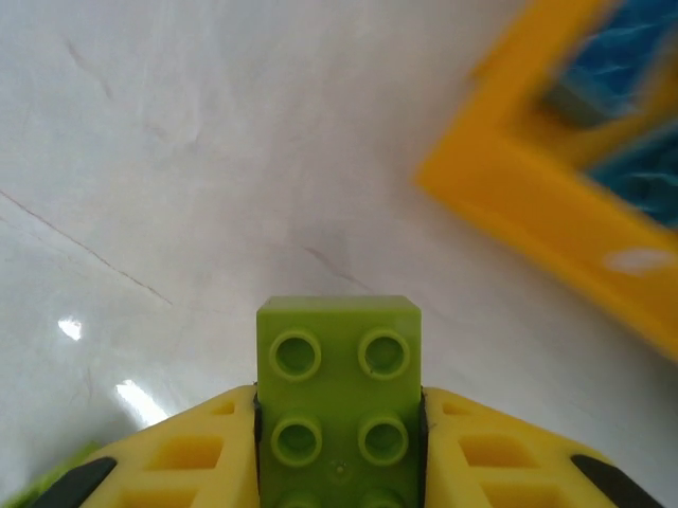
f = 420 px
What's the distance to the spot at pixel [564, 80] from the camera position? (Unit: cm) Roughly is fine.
About 13 centimetres.
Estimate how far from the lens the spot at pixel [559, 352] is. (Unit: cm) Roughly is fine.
I'd estimate 16 centimetres.
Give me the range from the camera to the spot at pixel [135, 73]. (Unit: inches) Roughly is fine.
Approximately 6 inches.
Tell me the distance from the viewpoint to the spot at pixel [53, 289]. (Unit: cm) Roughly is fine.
Somewhere near 14 centimetres.
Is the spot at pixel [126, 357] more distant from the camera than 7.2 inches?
No
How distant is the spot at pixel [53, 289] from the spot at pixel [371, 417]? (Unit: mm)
approx 126 millimetres
